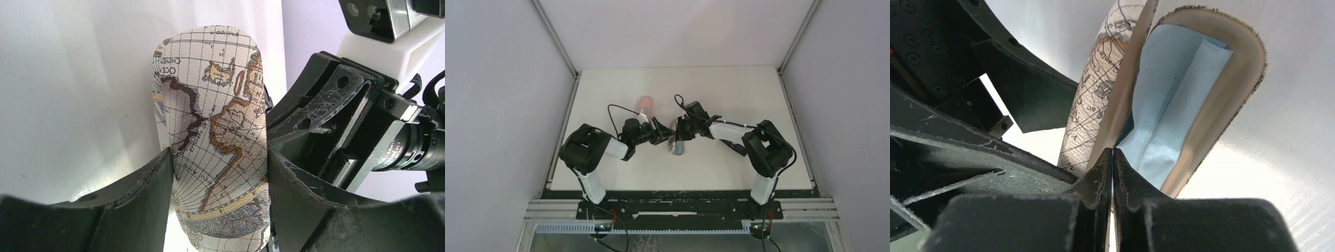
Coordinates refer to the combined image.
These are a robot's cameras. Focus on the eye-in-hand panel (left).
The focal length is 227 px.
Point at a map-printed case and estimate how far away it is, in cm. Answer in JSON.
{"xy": [210, 94], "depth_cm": 12.4}
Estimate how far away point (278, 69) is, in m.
0.57
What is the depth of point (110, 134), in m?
0.14
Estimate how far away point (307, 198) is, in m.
0.08
